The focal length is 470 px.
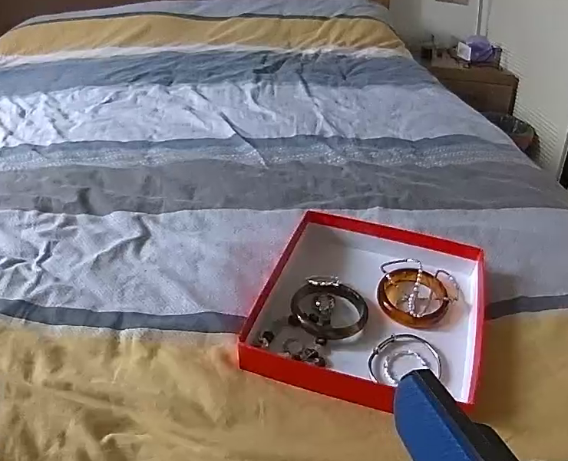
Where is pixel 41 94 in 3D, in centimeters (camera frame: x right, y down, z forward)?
(-58.7, -34.3, 102.7)

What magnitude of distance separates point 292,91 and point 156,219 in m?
0.583

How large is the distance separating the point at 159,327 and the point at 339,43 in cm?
128.8

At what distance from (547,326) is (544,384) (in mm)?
79

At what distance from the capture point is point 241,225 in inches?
22.59

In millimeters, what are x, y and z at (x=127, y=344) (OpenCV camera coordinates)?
(-142, 107, 411)

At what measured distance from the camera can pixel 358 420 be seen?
36.1cm

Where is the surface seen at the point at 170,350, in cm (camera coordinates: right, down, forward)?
(-10.1, 10.9, 41.0)

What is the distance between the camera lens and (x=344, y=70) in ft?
4.065

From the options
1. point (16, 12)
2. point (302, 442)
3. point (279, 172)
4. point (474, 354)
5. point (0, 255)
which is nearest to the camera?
point (302, 442)

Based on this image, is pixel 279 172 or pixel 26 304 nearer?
pixel 26 304

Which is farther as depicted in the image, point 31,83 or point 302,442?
point 31,83

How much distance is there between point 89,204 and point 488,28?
201.6 centimetres

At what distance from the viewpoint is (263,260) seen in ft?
1.701

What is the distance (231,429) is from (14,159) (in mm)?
629

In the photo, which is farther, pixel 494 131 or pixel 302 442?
pixel 494 131

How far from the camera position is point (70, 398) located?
0.350 m

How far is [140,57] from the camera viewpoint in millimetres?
1275

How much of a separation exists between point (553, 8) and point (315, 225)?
1.543m

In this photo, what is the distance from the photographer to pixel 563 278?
0.509 m

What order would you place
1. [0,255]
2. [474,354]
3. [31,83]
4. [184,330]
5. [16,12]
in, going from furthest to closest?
[16,12] > [31,83] > [0,255] > [184,330] > [474,354]

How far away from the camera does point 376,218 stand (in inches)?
23.16

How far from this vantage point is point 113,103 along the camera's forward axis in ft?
3.199
